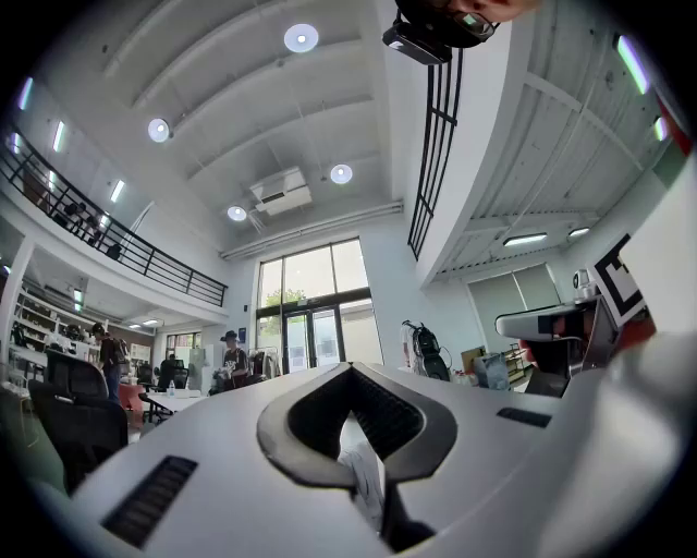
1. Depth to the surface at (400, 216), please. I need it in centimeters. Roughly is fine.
485
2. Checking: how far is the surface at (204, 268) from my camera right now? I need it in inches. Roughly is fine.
164
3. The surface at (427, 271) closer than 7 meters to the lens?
Yes
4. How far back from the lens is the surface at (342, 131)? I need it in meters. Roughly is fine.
3.24
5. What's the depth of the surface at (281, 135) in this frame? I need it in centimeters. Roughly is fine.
311
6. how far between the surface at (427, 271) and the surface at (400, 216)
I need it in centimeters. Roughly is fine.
255
